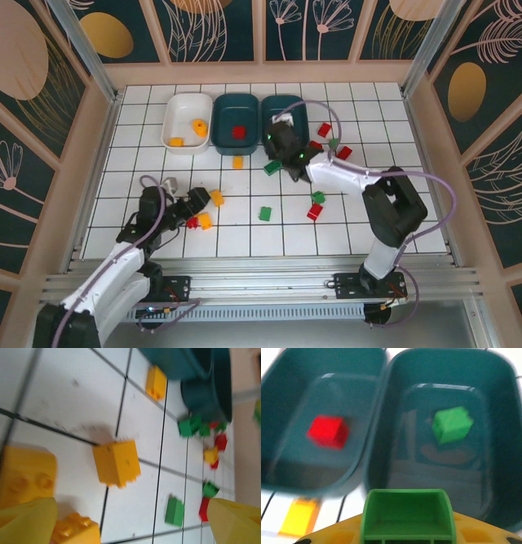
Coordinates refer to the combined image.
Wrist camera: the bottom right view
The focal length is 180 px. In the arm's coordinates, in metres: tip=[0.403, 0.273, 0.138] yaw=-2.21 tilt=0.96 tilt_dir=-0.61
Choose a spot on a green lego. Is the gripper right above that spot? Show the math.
Green lego: at (407, 512)
Spot straight below the gripper: (406, 520)
Error right in the image ≈ 0.001 m
Error up in the image ≈ 0.003 m
Image right, in the arm's axes = (cos(yaw), sin(yaw)) = (cos(-2.21), sin(-2.21)) = (-0.597, -0.803)
Image up, in the arm's axes = (-sin(yaw), cos(yaw)) = (0.803, -0.597)
Move = error right × image right + error up × image up = 0.001 × (-0.597, -0.803) + 0.003 × (0.803, -0.597) = (0.002, -0.003) m
Target = tip + move = (0.403, 0.273) + (0.002, -0.003) = (0.405, 0.270) m
Length of the move = √(0.002² + (-0.003)²) = 0.004 m
Lined up (within 0.02 m)? 0.004 < 0.02, so yes
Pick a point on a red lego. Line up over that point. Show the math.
Red lego: at (328, 431)
Spot straight below the gripper: (406, 520)
Error right in the image ≈ -0.105 m
Error up in the image ≈ 0.126 m
Image right, in the arm's axes = (cos(yaw), sin(yaw)) = (cos(-2.21), sin(-2.21)) = (-0.597, -0.803)
Image up, in the arm's axes = (-sin(yaw), cos(yaw)) = (0.803, -0.597)
Move = error right × image right + error up × image up = -0.105 × (-0.597, -0.803) + 0.126 × (0.803, -0.597) = (0.164, 0.009) m
Target = tip + move = (0.403, 0.273) + (0.164, 0.009) = (0.567, 0.282) m
Length of the move = √(0.164² + 0.009²) = 0.164 m
Lined up already (within 0.02 m)? 0.164 ≥ 0.02, so no
